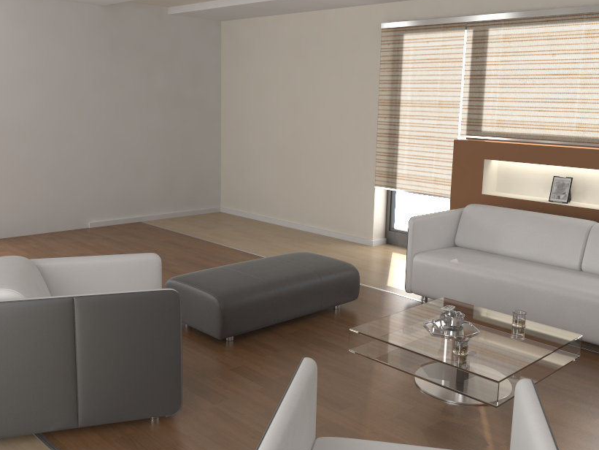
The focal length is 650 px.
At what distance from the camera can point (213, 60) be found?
8.41 m

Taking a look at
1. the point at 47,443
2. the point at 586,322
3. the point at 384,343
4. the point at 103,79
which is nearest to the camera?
the point at 47,443

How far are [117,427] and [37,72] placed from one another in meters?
5.02

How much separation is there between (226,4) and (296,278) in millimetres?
3900

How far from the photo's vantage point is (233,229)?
766cm

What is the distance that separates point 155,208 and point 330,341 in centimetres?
456

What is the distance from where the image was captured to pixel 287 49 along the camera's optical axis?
24.9 feet

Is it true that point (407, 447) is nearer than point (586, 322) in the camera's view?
Yes

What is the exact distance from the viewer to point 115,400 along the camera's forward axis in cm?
296

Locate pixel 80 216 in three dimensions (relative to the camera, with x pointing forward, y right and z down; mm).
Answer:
(7490, -2517, -98)

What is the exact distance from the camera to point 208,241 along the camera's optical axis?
7.00 meters

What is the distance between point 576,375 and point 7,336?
9.88ft

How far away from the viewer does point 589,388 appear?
3.55m

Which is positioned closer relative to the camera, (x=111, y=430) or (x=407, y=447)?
(x=407, y=447)

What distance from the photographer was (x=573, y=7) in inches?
201

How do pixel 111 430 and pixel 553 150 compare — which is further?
pixel 553 150

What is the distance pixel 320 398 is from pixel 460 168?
325 centimetres

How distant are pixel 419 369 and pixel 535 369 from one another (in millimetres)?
642

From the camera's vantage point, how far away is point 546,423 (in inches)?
70.1

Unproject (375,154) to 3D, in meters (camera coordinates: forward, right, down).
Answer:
(6.79, 0.80, -0.74)

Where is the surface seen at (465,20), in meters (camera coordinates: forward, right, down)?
(5.80, 1.50, -1.85)

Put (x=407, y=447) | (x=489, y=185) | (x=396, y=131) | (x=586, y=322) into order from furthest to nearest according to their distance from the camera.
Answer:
(x=396, y=131), (x=489, y=185), (x=586, y=322), (x=407, y=447)

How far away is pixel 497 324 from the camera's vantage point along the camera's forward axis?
3.65 m
